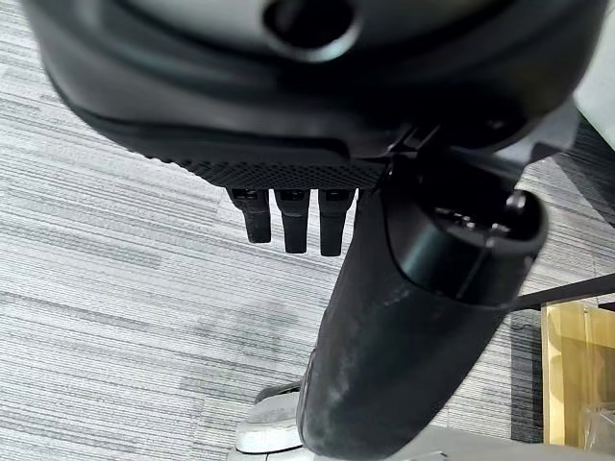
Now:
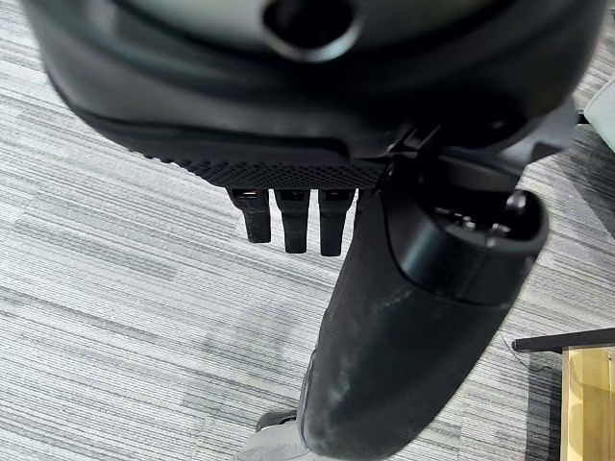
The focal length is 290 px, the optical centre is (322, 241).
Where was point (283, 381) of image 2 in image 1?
[279, 358]
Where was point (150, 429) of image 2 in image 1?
[150, 414]
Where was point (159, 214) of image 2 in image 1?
[137, 203]
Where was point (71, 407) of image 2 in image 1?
[68, 400]
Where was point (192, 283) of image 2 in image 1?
[179, 270]
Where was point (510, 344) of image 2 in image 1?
hidden
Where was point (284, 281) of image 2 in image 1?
[272, 262]
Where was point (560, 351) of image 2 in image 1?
[539, 308]
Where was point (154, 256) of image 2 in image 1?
[137, 246]
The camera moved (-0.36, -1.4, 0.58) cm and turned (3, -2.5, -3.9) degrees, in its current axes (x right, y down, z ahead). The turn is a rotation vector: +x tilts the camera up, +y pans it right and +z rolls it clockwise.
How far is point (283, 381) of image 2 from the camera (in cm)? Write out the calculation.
Same point in image 1: (279, 358)
Lens distortion: small
Corrected for the turn = (279, 358) rotated by (-3, 2.5, 3.9) degrees = (283, 372)
Shift in y = 372 - 381 = -9 px, too small to triangulate
Estimated depth: about 52.7 cm
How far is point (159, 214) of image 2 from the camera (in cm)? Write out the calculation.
Same point in image 1: (137, 203)
Lens distortion: small
Corrected for the turn = (137, 203) rotated by (-3, 2.5, 3.9) degrees = (158, 207)
Shift in y = 207 - 214 = -7 px, too small to triangulate
Estimated depth: about 57.6 cm
